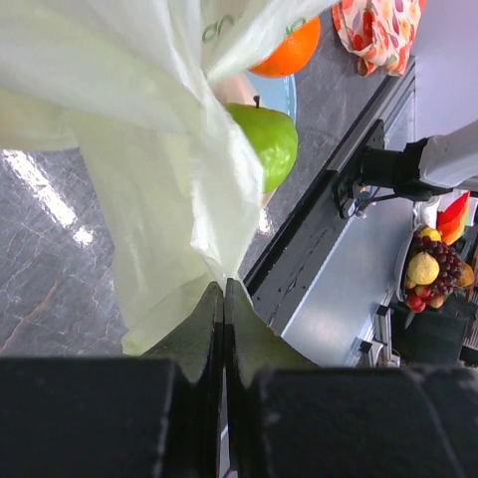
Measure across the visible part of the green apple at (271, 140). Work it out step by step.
True size ≈ 6.2 cm
Edges: (255, 105), (287, 175)
Size in pixels = √((287 − 255)² + (175 − 105)²) = 77 px
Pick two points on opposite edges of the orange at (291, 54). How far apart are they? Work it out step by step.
True size ≈ 5.5 cm
Edges: (267, 76), (320, 30)
Size in pixels = √((320 − 267)² + (76 − 30)²) = 70 px
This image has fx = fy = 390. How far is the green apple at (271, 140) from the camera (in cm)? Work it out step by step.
Distance = focal length × true size ÷ size in pixels = 390 × 6.2 ÷ 77 = 31.4 cm
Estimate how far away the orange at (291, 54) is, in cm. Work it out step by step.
Distance = focal length × true size ÷ size in pixels = 390 × 5.5 ÷ 70 = 30.6 cm
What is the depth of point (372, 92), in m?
0.665
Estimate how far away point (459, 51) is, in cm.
74.5
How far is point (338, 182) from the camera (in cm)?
60.7
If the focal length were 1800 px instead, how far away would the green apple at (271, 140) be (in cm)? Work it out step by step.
Distance = focal length × true size ÷ size in pixels = 1800 × 6.2 ÷ 77 = 144.9 cm
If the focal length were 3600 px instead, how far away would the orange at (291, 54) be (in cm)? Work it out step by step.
Distance = focal length × true size ÷ size in pixels = 3600 × 5.5 ÷ 70 = 282.9 cm
